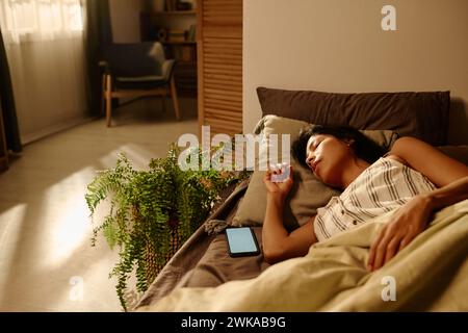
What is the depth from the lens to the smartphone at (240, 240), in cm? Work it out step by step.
Edges: (227, 242), (258, 242)
Actual size parallel to the image plane ≈ 9.2 cm
Apparent size = 258 - 227 = 31 px
Focal length ≈ 490 px
Distance from the camera = focal length · actual size / apparent size = 490 · 9.2 / 31 = 145.4 cm
